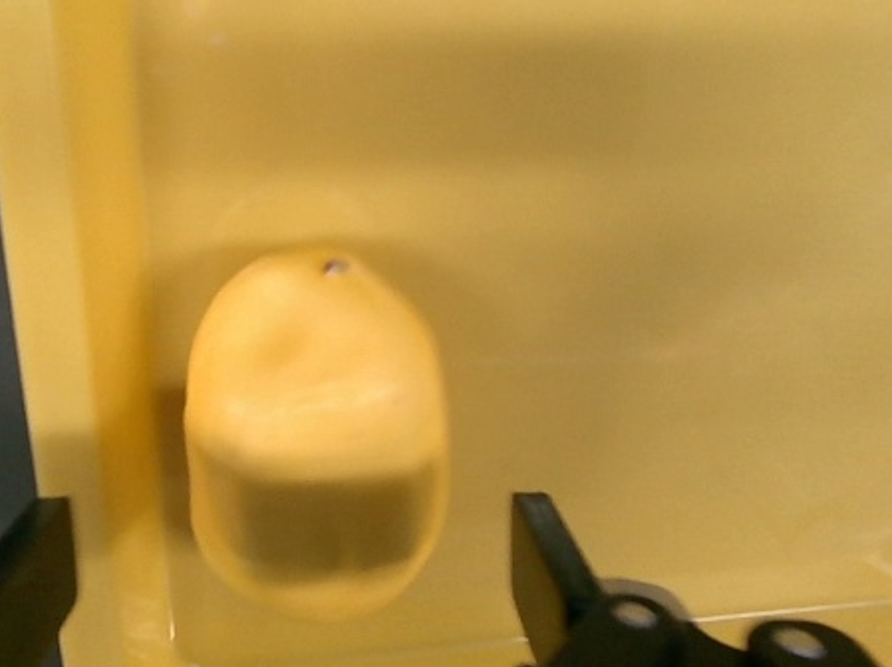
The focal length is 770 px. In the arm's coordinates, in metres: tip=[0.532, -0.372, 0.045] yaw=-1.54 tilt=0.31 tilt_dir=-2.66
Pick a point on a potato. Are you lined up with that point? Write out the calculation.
Potato: at (318, 429)
Spot straight below the gripper: (292, 523)
Gap right in the image ~ 0.007 m
Gap up in the image ~ 0.023 m
Image right, in the arm's axes = (cos(yaw), sin(yaw)) = (cos(-1.54), sin(-1.54)) = (0.031, -1.000)
Image up, in the arm's axes = (-sin(yaw), cos(yaw)) = (1.000, 0.031)
Move = gap right * image right + gap up * image up = 0.007 * (0.031, -1.000) + 0.023 * (1.000, 0.031) = (0.023, -0.006) m
New position = tip + move = (0.532, -0.372) + (0.023, -0.006) = (0.555, -0.378) m
Distance to move = sqrt(0.023**2 + (-0.006)**2) = 0.024 m
Lined up (within 0.02 m)? 0.024 >= 0.02, so no
